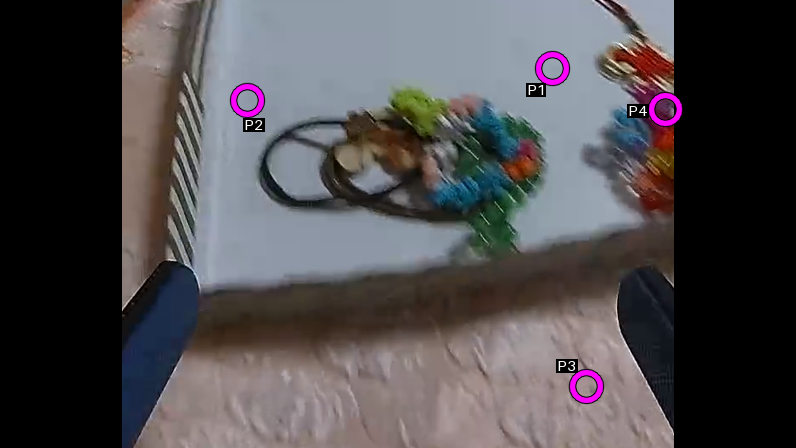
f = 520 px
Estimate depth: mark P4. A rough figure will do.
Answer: Approximately 214 millimetres.
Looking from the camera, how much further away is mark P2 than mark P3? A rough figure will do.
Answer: Estimated 68 millimetres.
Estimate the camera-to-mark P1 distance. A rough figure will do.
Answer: Looks like 249 millimetres.
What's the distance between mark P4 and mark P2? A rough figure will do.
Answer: I'd say 199 millimetres.
